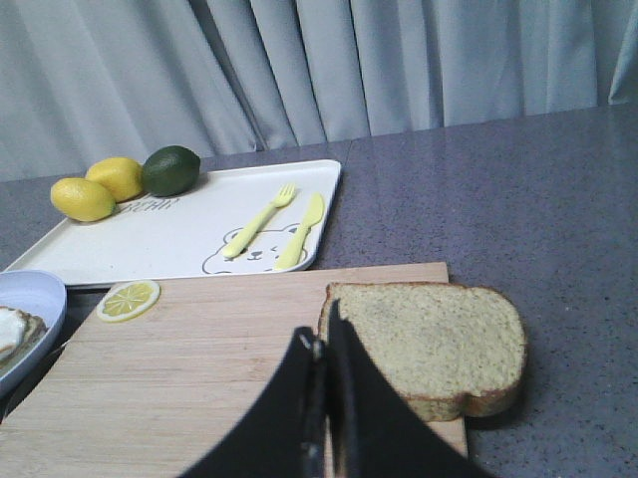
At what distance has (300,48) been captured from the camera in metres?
0.72

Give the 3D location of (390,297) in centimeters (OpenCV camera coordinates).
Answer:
(5.7, 5.4, 37.7)

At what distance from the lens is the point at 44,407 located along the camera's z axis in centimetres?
37.0

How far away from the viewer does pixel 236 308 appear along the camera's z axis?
0.43 meters

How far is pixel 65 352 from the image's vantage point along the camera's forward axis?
16.64 inches

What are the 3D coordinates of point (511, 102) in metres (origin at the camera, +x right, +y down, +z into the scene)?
(0.283, -0.182, 0.715)

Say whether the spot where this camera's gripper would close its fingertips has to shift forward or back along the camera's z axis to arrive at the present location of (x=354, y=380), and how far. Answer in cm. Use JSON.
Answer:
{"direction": "back", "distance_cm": 3.1}

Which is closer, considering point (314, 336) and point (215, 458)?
point (215, 458)

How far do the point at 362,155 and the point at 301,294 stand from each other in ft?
1.10

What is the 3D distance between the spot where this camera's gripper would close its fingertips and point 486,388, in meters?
0.21

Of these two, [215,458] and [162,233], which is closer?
[215,458]

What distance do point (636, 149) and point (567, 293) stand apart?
0.28 m

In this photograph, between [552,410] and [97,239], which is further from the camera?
[97,239]

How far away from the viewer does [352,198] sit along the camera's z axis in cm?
60.0

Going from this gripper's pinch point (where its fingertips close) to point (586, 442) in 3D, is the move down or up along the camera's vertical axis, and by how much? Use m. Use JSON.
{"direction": "down", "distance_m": 0.092}

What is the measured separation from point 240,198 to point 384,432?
23.45 inches

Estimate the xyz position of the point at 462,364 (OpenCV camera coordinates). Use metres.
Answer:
(0.091, 0.086, 0.309)

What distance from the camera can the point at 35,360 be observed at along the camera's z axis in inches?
16.17

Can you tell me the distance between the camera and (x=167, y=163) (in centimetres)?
66.7

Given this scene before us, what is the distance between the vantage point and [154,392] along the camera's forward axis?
36.2 centimetres

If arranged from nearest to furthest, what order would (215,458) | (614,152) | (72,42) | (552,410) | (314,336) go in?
(215,458) → (314,336) → (552,410) → (614,152) → (72,42)

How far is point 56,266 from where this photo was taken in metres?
0.59

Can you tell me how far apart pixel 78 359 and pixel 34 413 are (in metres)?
0.05

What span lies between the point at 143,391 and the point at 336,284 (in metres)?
0.17

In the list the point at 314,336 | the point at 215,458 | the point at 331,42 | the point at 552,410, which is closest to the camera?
the point at 215,458

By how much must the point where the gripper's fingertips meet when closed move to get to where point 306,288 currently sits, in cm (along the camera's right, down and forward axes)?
(-1.1, 2.2, 31.8)

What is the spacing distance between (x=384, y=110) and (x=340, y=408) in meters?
0.70
